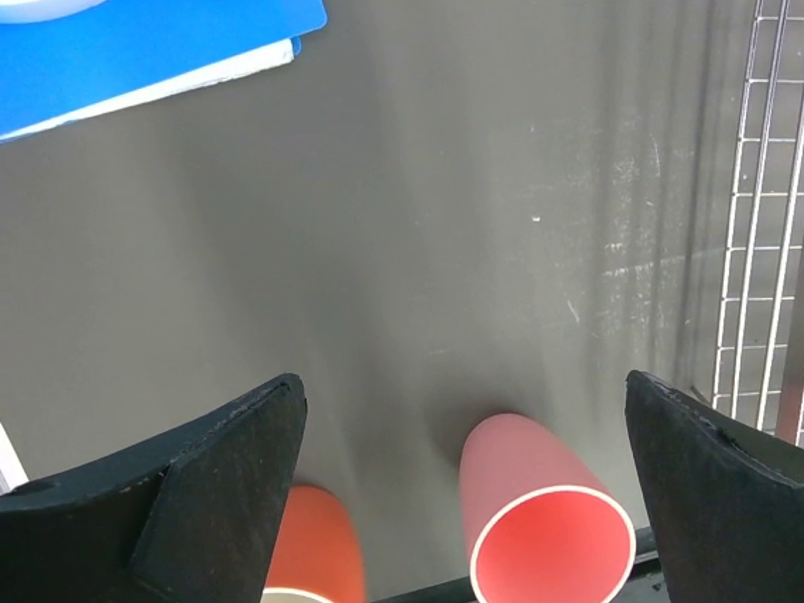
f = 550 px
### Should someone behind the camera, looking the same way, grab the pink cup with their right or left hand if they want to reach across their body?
left

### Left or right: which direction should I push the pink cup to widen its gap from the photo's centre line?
right

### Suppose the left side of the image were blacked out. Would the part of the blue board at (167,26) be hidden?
yes

